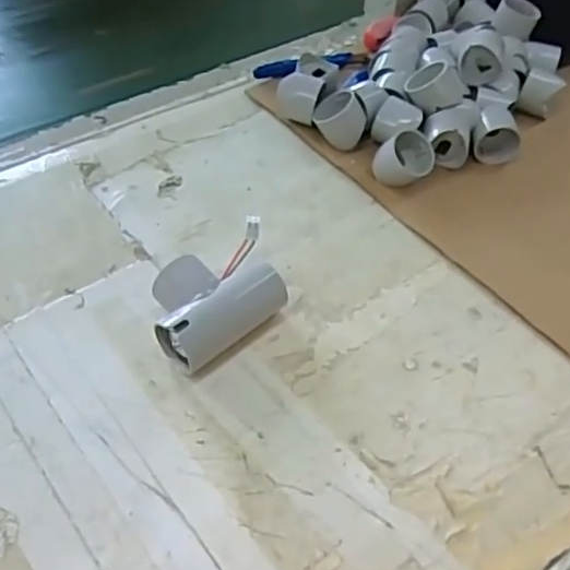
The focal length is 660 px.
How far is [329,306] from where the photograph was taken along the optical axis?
1.366 feet

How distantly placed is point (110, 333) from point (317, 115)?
231 mm

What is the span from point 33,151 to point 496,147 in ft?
1.140

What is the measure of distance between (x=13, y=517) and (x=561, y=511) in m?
0.278

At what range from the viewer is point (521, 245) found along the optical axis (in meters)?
0.460

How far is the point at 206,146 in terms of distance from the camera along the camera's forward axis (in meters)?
0.496

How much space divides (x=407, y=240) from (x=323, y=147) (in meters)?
0.105

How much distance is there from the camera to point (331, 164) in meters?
0.495

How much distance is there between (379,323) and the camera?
41.1cm

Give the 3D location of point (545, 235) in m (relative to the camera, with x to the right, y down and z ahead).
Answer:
(0.184, -0.035, 0.465)

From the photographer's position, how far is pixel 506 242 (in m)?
0.461

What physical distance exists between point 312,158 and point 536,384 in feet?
0.748

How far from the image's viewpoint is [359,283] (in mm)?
430

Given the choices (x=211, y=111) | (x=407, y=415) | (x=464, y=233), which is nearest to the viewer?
(x=407, y=415)

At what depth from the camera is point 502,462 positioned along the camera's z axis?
35.8 cm

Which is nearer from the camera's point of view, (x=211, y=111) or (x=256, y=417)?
(x=256, y=417)

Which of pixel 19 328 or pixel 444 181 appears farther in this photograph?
pixel 444 181

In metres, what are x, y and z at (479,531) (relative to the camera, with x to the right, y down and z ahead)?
(0.099, 0.126, 0.334)

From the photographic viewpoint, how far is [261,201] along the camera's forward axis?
469mm

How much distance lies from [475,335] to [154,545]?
0.224 metres

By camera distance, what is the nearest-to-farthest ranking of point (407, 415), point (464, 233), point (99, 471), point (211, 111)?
point (99, 471)
point (407, 415)
point (464, 233)
point (211, 111)

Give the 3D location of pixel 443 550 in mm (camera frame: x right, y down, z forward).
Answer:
(79, 132, 326)
